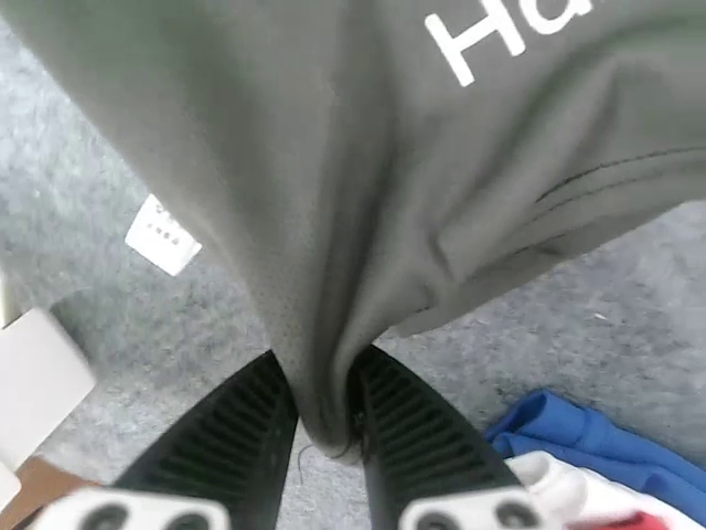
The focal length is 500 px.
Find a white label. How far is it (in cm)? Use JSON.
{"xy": [162, 235], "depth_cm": 18.9}
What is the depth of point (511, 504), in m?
0.076
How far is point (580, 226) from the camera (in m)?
0.140
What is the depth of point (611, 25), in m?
0.120
